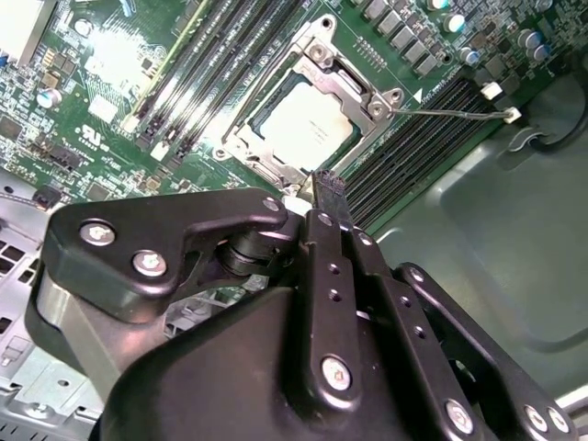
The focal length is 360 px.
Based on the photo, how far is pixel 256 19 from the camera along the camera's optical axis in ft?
0.60

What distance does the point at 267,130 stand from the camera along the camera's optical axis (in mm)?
209

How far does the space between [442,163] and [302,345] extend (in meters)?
0.20

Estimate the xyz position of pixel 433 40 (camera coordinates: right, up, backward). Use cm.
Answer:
(7.5, 9.5, -19.2)

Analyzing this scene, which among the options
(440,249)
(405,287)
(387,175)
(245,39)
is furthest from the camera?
(387,175)

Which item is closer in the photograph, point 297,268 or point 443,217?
point 297,268

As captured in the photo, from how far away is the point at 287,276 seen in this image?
11.3cm

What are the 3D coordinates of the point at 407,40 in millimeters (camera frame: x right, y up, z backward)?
(60, 93, -189)

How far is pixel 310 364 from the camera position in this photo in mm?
65

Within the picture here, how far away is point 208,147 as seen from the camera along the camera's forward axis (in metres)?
0.22

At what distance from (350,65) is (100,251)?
0.17 metres

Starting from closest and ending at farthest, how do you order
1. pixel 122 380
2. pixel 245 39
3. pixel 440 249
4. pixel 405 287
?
1. pixel 122 380
2. pixel 405 287
3. pixel 245 39
4. pixel 440 249

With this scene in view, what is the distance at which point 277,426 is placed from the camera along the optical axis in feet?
0.20

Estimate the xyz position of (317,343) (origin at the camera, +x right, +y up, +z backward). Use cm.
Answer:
(0.5, -2.4, -7.0)

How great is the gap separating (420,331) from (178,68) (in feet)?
0.58

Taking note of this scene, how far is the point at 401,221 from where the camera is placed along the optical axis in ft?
0.82

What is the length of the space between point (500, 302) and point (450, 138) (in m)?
0.11

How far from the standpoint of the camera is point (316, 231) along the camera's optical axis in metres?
0.11

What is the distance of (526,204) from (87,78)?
0.24 m

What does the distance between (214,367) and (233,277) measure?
50mm

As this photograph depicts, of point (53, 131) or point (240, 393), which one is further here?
point (53, 131)

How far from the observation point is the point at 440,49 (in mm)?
195

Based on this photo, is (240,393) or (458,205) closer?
(240,393)
